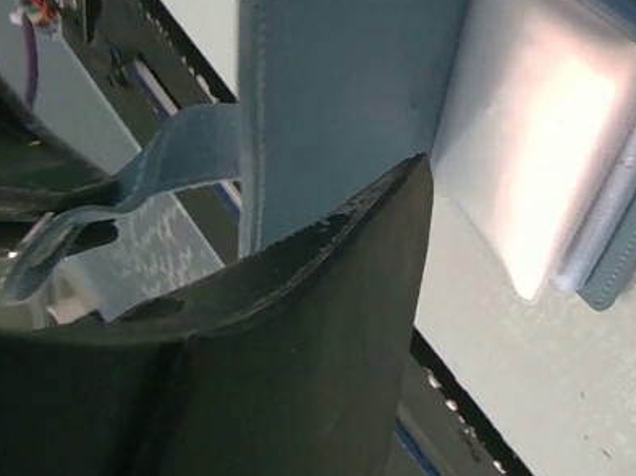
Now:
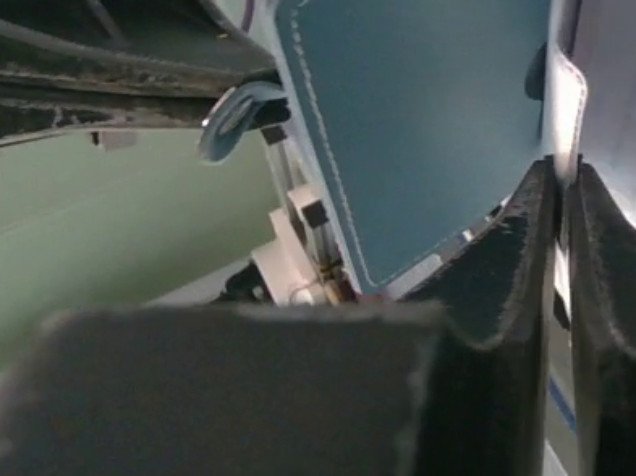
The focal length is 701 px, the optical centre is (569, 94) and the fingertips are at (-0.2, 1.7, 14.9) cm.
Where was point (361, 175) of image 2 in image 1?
[287, 156]
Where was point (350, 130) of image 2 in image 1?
[285, 115]
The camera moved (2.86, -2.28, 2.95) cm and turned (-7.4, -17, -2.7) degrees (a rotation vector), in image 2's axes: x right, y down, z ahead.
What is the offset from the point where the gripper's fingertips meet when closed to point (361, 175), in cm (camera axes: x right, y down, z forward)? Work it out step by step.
Match in image 1: (287, 156)
Lens distortion: small
Corrected for the turn = (287, 156) rotated by (7.4, 17, 2.7) degrees = (509, 56)
Disparity in x = 509 - 361 = 148 px
Pixels from centre = 509 - 569 = -60 px
Depth = (focal length · move right - pixels from centre · move ahead) / disparity = (701 · 2.86 - (-60) · 2.95) / 148 = (2004.86 - (-177)) / 148 = 2181.86 / 148 = 14.7 cm
Right of the camera = (x - centre x) · depth / focal length = (361 - 569) · 14.7 / 701 = -4.4 cm
Down from the camera = (y - centre y) · depth / focal length = (175 - 94) · 14.7 / 701 = 1.7 cm
From the fingertips = (right, down, depth) - fingertips = (-4.4, 1.7, 14.7) - (-0.2, 1.7, 14.9) = (-4.2, 0.0, -0.2) cm
Between the fingers? maybe
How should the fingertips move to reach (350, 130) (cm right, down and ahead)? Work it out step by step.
Match in image 1: (285, 115)
Lens distortion: small
Corrected for the turn = (285, 115) rotated by (7.4, 17, 2.7) degrees = (508, 17)
Disparity in x = 508 - 350 = 158 px
Pixels from centre = 508 - 569 = -61 px
Depth = (focal length · move right - pixels from centre · move ahead) / disparity = (701 · 2.86 - (-61) · 2.95) / 158 = (2004.86 - (-179.95)) / 158 = 2184.81 / 158 = 13.8 cm
Right of the camera = (x - centre x) · depth / focal length = (350 - 569) · 13.8 / 701 = -4.3 cm
Down from the camera = (y - centre y) · depth / focal length = (130 - 94) · 13.8 / 701 = 0.7 cm
From the fingertips = (right, down, depth) - fingertips = (-4.3, 0.7, 13.8) - (-0.2, 1.7, 14.9) = (-4.1, -1.0, -1.1) cm
Between the fingers? maybe
